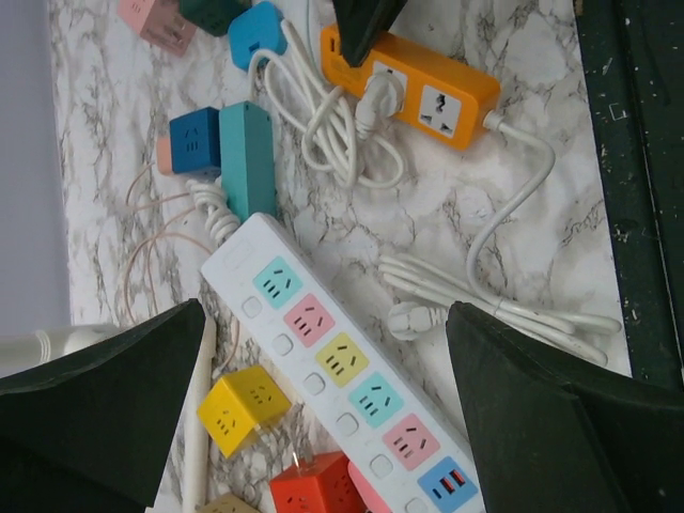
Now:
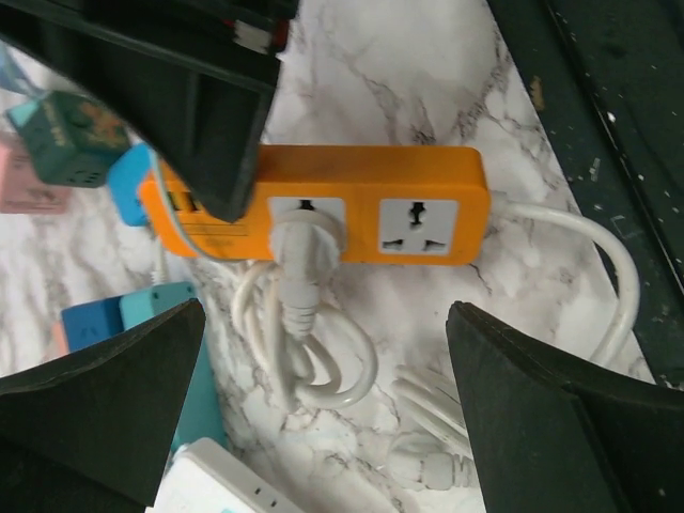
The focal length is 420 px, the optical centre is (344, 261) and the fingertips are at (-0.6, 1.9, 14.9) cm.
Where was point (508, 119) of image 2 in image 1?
[552, 15]
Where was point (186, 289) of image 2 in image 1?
[266, 117]
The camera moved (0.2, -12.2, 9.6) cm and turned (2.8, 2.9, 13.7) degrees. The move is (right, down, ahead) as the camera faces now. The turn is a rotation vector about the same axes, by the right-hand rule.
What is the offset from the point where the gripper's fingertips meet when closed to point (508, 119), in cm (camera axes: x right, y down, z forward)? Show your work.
Same point in image 1: (552, 15)
Lens distortion: small
With the camera's turn undone = (552, 15) rotated by (-2.8, -2.9, -13.7) degrees = (463, 9)
Parallax in y = 9 - 119 = -110 px
Pixels from centre = 9 - 261 = -252 px
Depth = (focal length · move down - pixels from centre · move ahead) / parallax = (420 · (-12.2) - (-252) · 9.6) / (-110) = (-5124 - (-2419.2)) / (-110) = -2704.8 / (-110) = 24.6 cm
Right of the camera = (x - centre x) · depth / focal length = (508 - 344) · 24.6 / 420 = 9.6 cm
Down from the camera = (y - centre y) · depth / focal length = (119 - 261) · 24.6 / 420 = -8.3 cm
Offset = (right, down, depth) - fingertips = (9.6, -8.3, 24.6) - (-0.6, 1.9, 14.9) = (10.2, -10.2, 9.7) cm
Between the fingers? no
